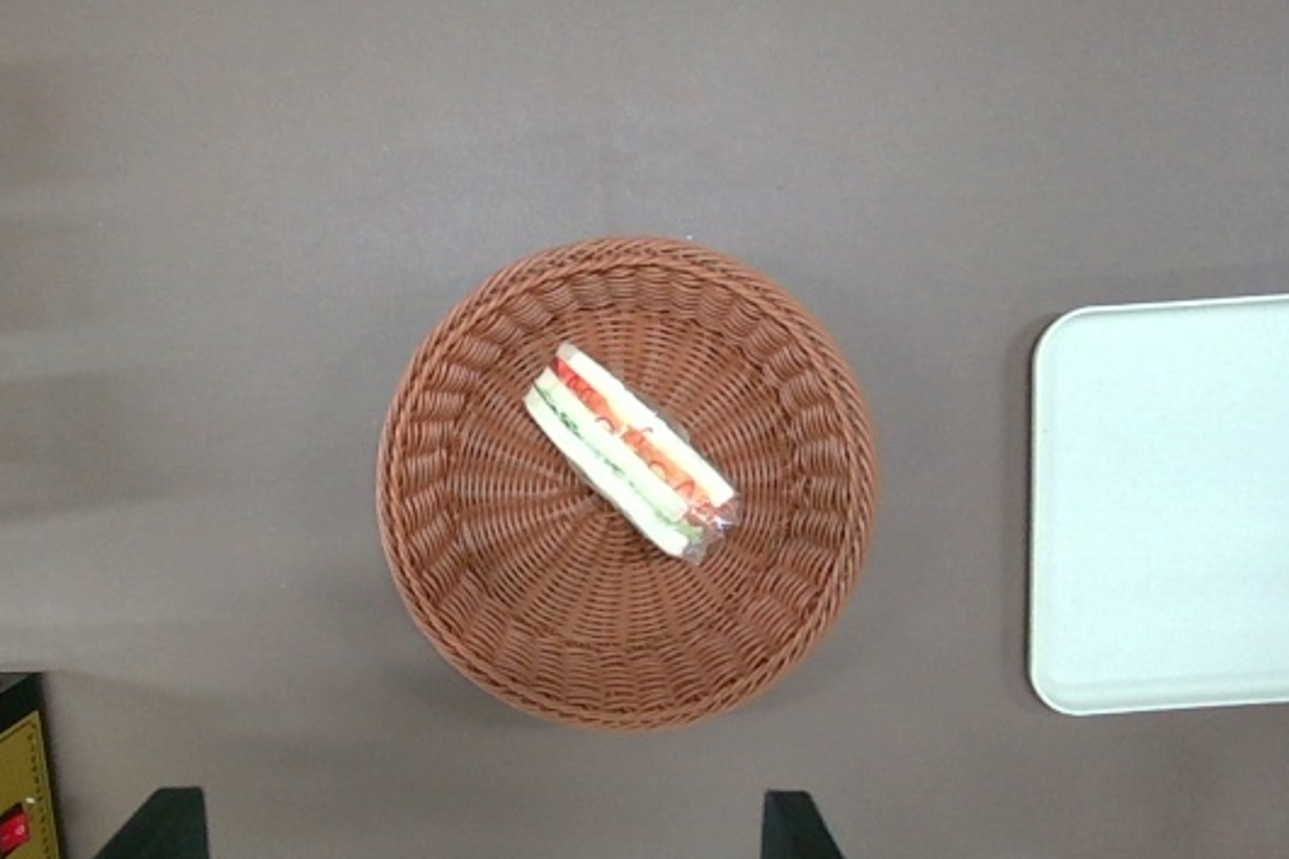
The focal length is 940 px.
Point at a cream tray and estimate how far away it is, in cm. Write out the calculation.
Position in the image: (1188, 503)
Endpoints: (1179, 302), (1179, 709)
Span in the image = 709 − 302 = 407 px
True span ≈ 26.7 cm
Distance = focal length × true span ÷ span in the image = 940 × 26.7 ÷ 407 = 61.7 cm
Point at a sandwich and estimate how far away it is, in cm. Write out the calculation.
Position in the image: (629, 452)
Endpoints: (595, 490), (661, 420)
Span in the image = √((661 − 595)² + (490 − 420)²) = 96 px
True span ≈ 5.2 cm
Distance = focal length × true span ÷ span in the image = 940 × 5.2 ÷ 96 = 50.9 cm
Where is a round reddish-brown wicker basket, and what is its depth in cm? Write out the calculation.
Position in the image: (481, 564)
Endpoints: (377, 484), (877, 484)
Span in the image = 877 − 377 = 500 px
True span ≈ 29.2 cm
Distance = focal length × true span ÷ span in the image = 940 × 29.2 ÷ 500 = 54.9 cm
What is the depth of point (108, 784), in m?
0.643
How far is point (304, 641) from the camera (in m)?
0.626
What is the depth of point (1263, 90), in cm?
56.5
